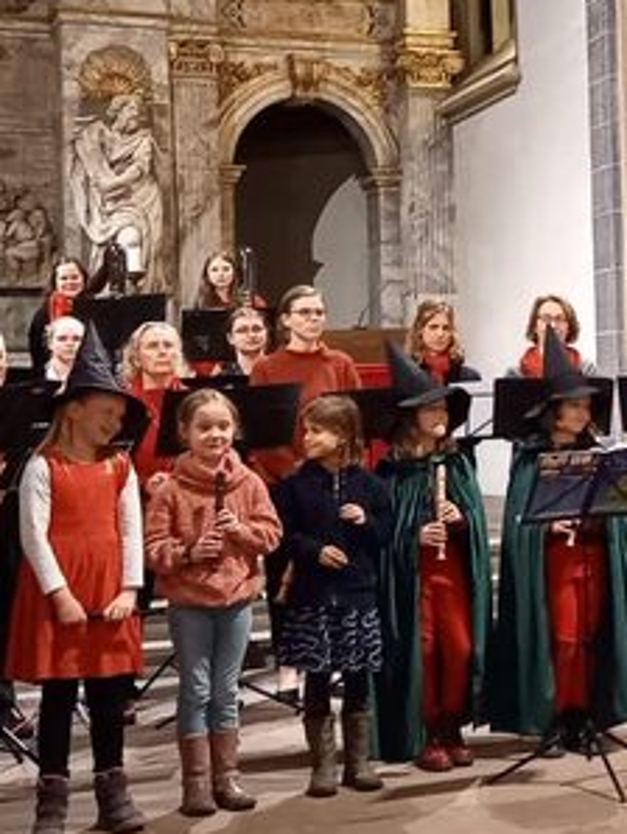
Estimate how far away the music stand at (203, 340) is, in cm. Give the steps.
Endpoints: (206, 308), (206, 364)
Physical size: about 28.4 cm
Apparent size = 364 - 308 = 56 px
Focal length: about 1620 px
Depth = focal length * physical size / apparent size = 1620 * 28.4 / 56 = 821.6 cm
